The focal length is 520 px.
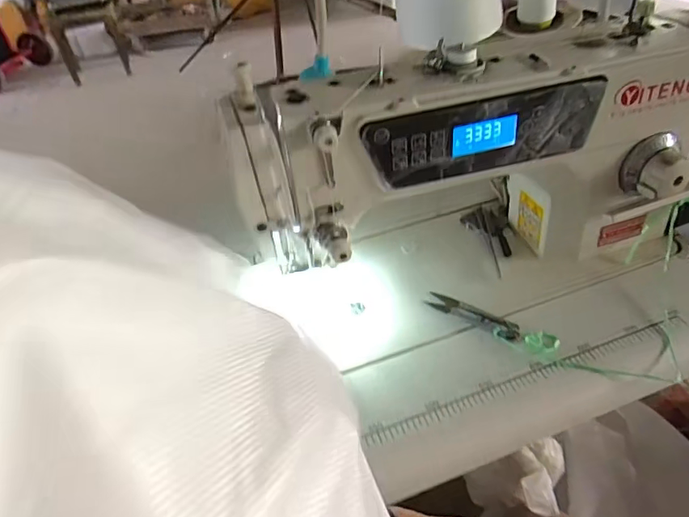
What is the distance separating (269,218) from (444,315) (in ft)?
0.633

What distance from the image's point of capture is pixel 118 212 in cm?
36.0

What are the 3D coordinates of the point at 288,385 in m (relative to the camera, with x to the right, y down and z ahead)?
(-0.026, 0.060, 0.247)

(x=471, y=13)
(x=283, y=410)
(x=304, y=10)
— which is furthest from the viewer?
(x=304, y=10)

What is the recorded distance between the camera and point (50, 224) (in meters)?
0.279

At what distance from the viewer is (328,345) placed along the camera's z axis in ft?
1.603

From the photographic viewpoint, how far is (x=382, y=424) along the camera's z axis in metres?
0.410

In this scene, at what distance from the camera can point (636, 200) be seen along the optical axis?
446 mm

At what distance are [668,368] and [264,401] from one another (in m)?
0.350

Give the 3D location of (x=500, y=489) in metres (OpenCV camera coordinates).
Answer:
(0.176, 0.258, 0.569)

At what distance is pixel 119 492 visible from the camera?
15.5 centimetres

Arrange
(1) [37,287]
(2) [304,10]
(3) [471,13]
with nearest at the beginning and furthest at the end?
(1) [37,287] → (3) [471,13] → (2) [304,10]

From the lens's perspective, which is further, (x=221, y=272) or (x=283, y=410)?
(x=221, y=272)

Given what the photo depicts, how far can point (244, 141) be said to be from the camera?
14.31 inches

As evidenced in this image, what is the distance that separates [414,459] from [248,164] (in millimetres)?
254

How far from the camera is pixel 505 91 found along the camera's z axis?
0.382 meters

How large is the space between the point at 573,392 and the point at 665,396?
0.666 meters

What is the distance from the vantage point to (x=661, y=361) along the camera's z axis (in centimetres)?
40.8

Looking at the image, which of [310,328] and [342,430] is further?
[310,328]

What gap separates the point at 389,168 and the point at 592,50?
0.663 ft

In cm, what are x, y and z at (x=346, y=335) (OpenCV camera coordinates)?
(0.3, 7.3, 49.5)

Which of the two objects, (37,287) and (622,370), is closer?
(37,287)

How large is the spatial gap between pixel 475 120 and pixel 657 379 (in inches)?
10.11
